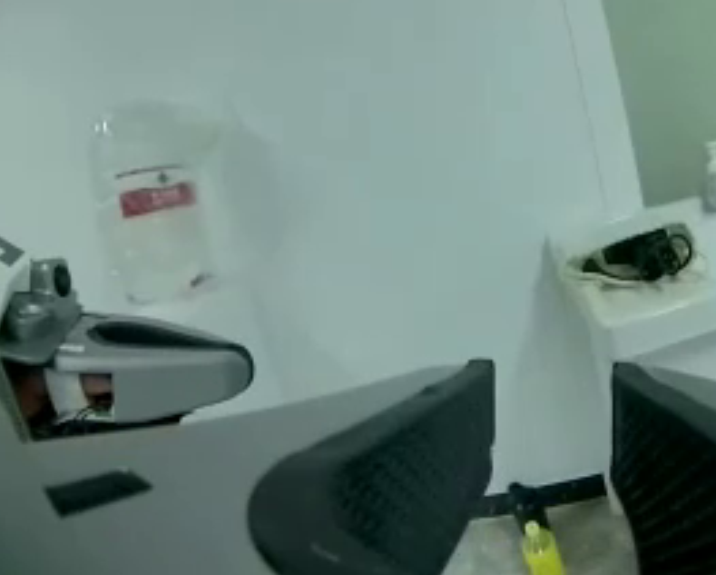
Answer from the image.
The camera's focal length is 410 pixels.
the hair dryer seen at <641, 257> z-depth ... 54.4 cm.
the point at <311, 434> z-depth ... 8.8 cm.
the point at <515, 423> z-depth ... 107.3 cm.
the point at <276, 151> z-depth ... 108.5 cm.
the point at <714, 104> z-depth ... 75.7 cm.
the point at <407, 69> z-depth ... 90.5 cm.
